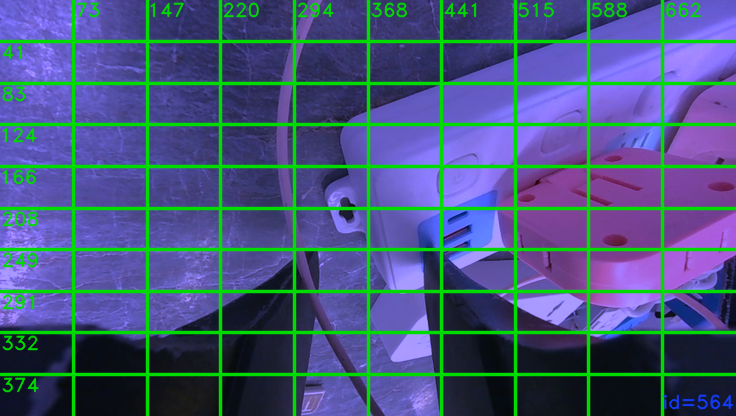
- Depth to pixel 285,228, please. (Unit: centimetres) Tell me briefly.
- Around 15.2cm.
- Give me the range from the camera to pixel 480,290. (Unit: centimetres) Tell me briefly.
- Close to 9.9cm.
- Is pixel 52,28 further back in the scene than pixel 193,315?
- no
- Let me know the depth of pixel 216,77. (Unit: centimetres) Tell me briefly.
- I'd say 10.4cm.
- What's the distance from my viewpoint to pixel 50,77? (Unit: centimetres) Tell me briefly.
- Close to 9.0cm.
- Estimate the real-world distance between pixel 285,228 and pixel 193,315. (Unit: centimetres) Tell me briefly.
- Somewhere around 6.1cm.
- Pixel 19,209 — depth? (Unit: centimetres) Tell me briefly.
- 10.7cm, roughly.
